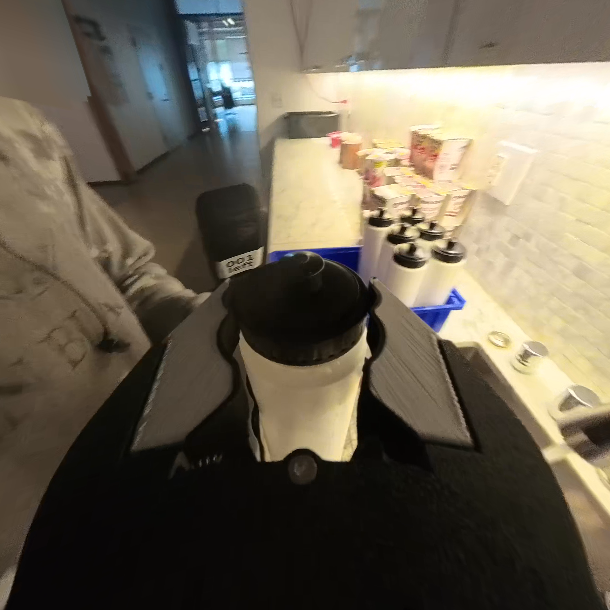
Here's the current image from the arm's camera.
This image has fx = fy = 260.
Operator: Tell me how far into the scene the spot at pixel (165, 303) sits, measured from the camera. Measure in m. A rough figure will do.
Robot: I'd say 0.32 m.
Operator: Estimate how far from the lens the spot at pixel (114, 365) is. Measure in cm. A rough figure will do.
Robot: Around 22 cm.
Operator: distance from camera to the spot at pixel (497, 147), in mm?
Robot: 644 mm from the camera.
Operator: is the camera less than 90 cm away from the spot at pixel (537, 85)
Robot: Yes
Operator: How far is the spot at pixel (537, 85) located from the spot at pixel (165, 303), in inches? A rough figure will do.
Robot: The distance is about 33 in.
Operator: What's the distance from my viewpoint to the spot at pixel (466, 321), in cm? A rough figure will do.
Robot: About 63 cm.
